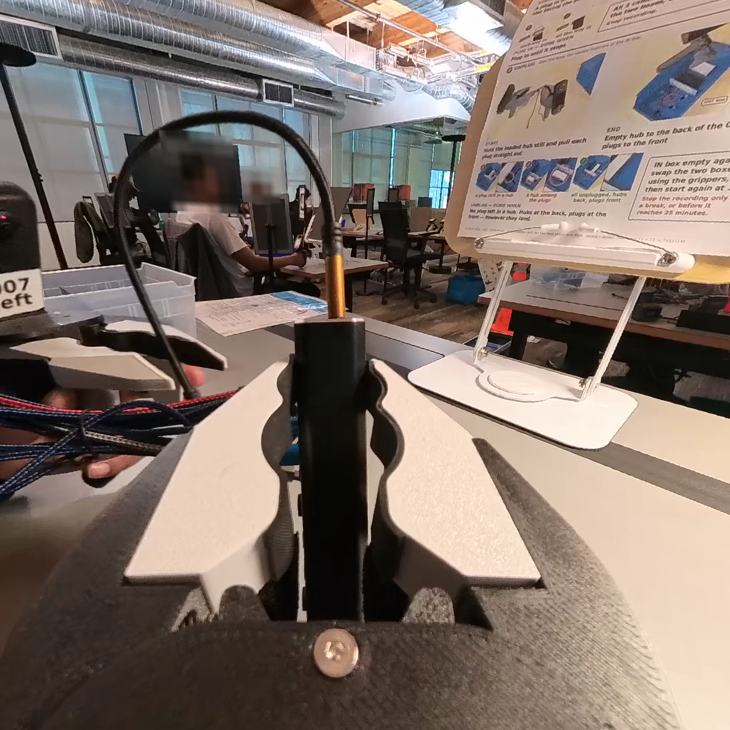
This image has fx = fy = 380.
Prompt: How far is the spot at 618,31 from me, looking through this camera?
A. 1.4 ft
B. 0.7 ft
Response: A. 1.4 ft

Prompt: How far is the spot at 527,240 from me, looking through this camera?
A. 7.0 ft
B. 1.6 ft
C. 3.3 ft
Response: B. 1.6 ft

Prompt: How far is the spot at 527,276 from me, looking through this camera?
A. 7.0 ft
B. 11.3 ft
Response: B. 11.3 ft

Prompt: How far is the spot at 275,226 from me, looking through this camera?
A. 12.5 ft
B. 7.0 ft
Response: B. 7.0 ft

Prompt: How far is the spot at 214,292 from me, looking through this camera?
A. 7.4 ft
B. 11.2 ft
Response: A. 7.4 ft

